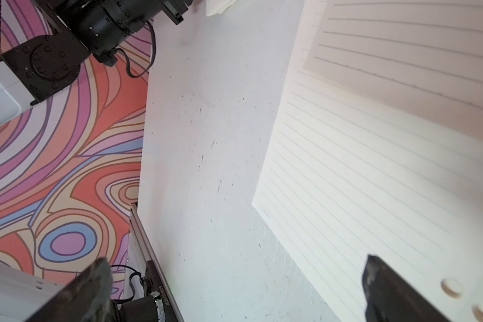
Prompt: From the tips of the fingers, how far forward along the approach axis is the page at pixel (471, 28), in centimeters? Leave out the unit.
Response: 6.3

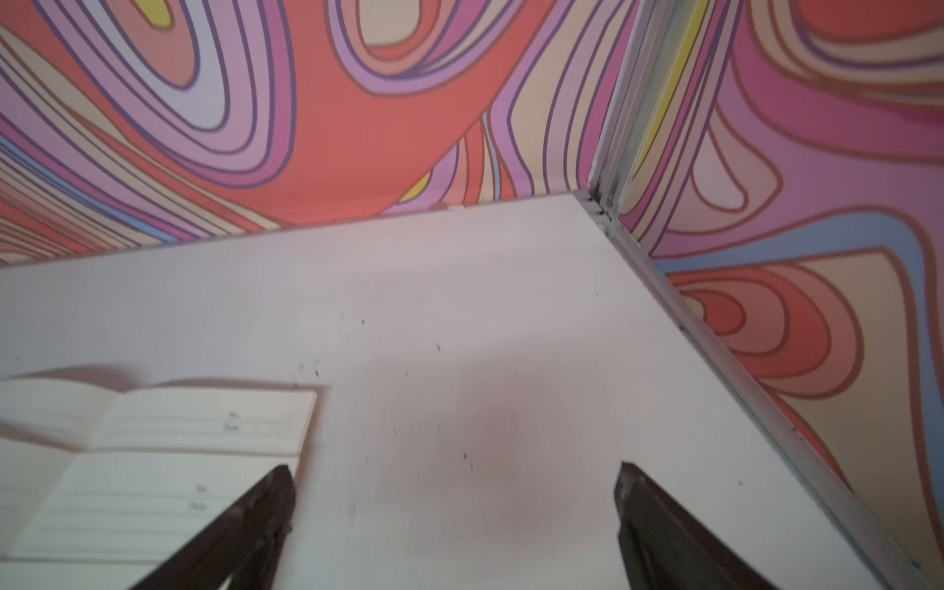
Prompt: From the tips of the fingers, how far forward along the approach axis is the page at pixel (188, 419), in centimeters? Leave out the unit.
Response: 10.7

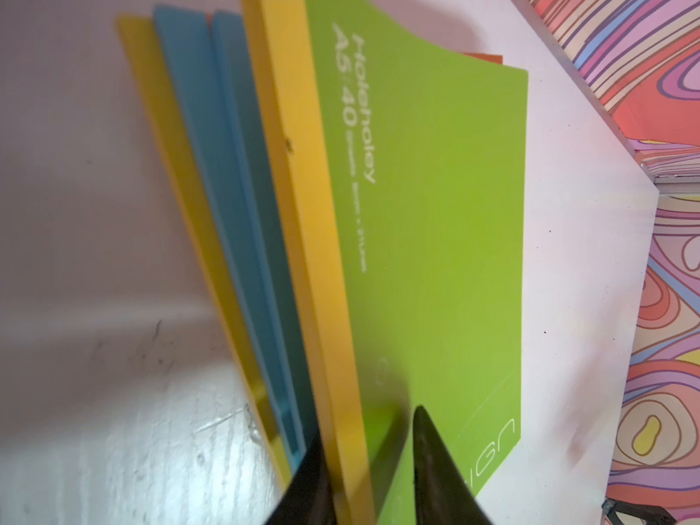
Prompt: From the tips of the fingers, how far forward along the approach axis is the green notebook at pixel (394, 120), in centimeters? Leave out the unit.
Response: 2.5

